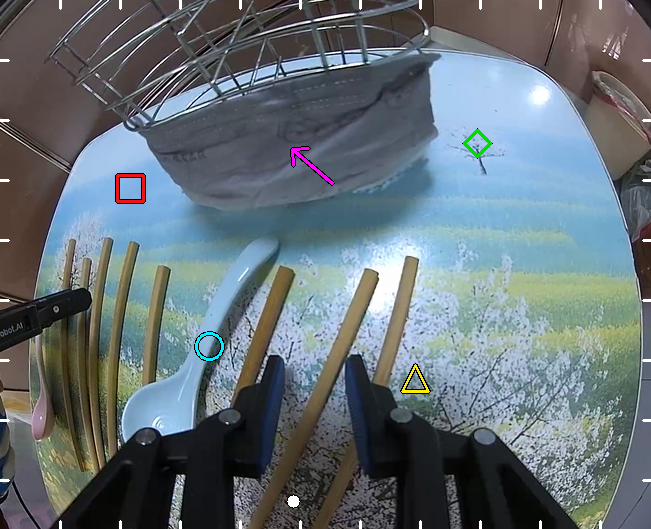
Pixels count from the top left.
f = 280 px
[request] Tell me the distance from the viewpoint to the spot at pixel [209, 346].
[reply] 0.134m
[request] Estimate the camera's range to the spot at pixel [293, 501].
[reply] 0.108m
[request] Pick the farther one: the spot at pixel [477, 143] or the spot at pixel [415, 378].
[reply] The spot at pixel [477, 143]
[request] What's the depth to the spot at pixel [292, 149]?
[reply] 0.102m
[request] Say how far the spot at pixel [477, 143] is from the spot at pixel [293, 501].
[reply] 0.233m
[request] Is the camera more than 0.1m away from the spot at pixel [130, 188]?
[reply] Yes
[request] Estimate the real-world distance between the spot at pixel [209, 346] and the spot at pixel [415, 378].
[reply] 0.104m
